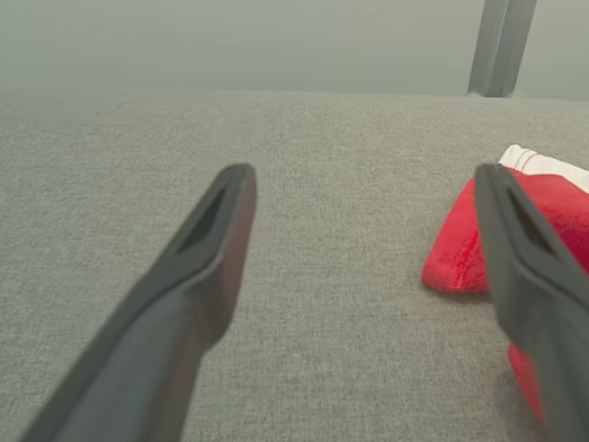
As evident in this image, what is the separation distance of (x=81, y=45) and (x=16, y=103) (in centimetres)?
32.0

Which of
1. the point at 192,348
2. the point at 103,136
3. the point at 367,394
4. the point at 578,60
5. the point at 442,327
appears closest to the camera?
the point at 192,348

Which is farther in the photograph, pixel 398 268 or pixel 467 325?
pixel 398 268

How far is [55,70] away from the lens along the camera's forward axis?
741mm

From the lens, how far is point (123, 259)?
0.936 ft

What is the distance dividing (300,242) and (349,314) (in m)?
0.052

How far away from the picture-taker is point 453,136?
39.2cm

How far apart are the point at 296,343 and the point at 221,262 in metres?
0.166

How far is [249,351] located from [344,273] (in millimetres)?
62

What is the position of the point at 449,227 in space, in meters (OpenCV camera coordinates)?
(0.081, 0.003, 0.285)

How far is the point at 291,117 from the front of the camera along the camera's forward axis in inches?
16.37

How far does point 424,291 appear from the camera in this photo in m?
0.269

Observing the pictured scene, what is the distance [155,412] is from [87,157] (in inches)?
12.63

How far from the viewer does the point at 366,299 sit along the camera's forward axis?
0.265 m

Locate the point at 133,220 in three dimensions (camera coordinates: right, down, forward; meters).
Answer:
(-0.087, -0.001, 0.310)

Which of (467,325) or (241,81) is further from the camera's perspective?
(241,81)

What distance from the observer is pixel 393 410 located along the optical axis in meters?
0.224

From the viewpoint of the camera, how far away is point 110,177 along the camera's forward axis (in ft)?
1.121

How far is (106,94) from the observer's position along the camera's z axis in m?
0.452

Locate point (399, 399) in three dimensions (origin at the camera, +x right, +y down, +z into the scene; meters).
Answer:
(0.042, 0.071, 0.228)

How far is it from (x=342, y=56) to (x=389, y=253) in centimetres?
51.0

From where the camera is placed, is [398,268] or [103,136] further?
[103,136]

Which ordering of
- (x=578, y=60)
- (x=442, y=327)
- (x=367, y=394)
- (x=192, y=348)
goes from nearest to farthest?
(x=192, y=348), (x=367, y=394), (x=442, y=327), (x=578, y=60)
